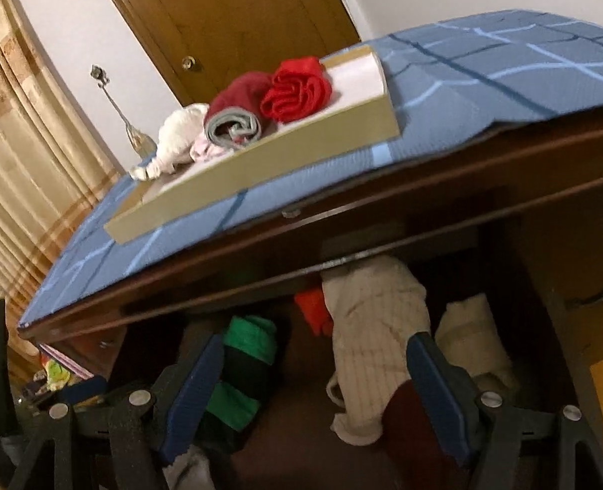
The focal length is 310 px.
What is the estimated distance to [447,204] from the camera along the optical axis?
153 millimetres

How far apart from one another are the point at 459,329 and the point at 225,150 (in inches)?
11.60

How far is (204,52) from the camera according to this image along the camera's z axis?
44.89 inches

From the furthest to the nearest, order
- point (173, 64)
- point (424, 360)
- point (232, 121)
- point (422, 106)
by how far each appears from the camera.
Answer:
1. point (173, 64)
2. point (232, 121)
3. point (422, 106)
4. point (424, 360)

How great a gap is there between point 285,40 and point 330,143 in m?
1.34

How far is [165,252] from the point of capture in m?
0.21

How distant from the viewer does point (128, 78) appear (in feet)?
3.61

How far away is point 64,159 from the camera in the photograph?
106.0 cm

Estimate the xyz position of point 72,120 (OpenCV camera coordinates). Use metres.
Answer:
(-1.064, -0.583, 1.039)

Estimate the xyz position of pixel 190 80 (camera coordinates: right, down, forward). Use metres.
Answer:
(-0.511, -0.758, 1.200)

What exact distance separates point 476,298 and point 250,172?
0.19m

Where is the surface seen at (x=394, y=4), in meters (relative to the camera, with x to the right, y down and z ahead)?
(0.353, -0.960, 0.900)

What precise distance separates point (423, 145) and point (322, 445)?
0.23 metres

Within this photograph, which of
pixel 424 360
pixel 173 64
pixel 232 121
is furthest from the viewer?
pixel 173 64

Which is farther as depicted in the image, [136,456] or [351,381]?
[351,381]

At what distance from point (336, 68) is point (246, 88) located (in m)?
0.15

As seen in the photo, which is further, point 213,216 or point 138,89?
point 138,89

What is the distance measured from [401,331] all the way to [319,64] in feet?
1.09

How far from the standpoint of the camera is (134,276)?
0.22 meters

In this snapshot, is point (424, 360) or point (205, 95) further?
point (205, 95)

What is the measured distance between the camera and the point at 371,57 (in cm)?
34.5

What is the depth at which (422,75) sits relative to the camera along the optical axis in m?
0.24

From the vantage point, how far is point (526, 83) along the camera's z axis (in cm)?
15.5
